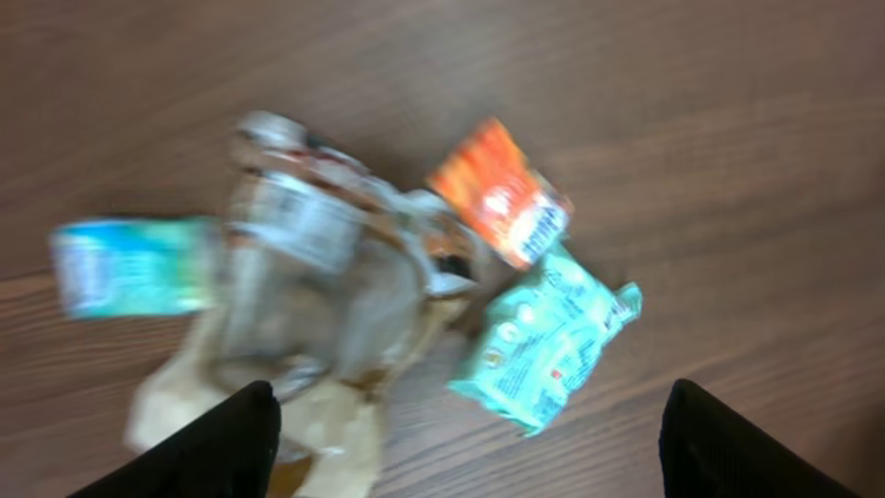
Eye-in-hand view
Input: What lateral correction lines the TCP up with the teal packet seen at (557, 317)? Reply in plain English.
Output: The horizontal offset in the image from the tool tip to the teal packet seen at (557, 317) is 6.8 cm to the right.
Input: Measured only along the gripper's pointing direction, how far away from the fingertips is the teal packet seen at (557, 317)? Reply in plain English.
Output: For the fingertips to be even with the teal packet seen at (557, 317), the arm must advance 15.3 cm.
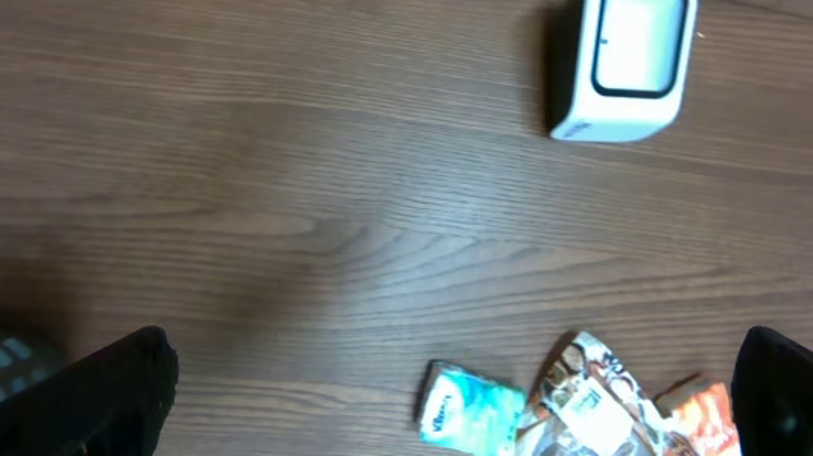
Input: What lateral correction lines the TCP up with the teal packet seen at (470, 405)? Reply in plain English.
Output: The horizontal offset in the image from the tool tip to the teal packet seen at (470, 405) is 3.3 cm to the right.
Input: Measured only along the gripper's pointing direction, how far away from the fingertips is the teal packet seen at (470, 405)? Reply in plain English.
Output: For the fingertips to be even with the teal packet seen at (470, 405), the arm must advance 18.4 cm.
